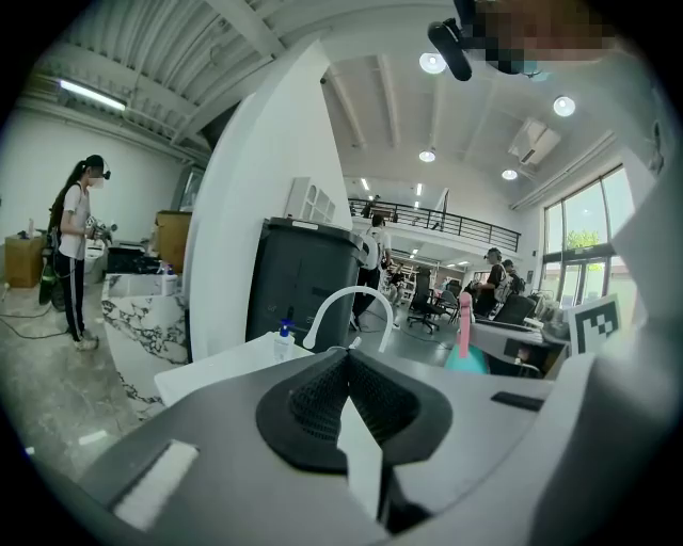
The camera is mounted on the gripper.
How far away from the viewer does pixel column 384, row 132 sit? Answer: The depth is 471.7 cm.
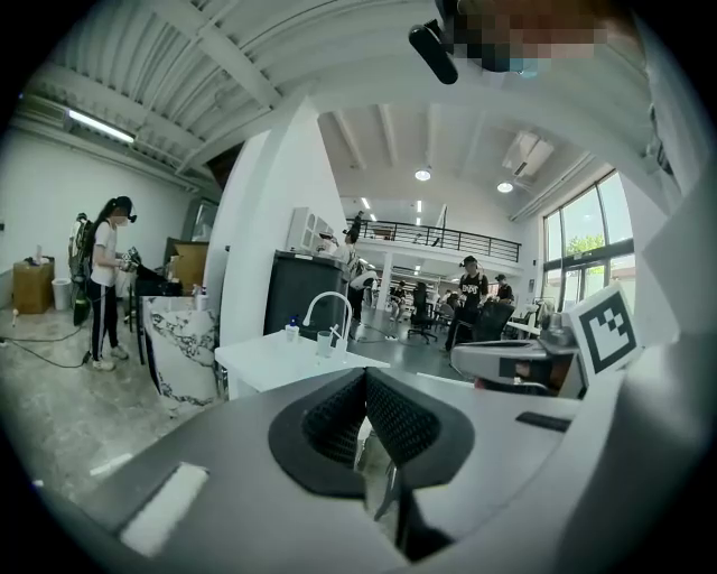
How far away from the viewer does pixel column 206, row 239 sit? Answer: The depth is 197.3 cm.
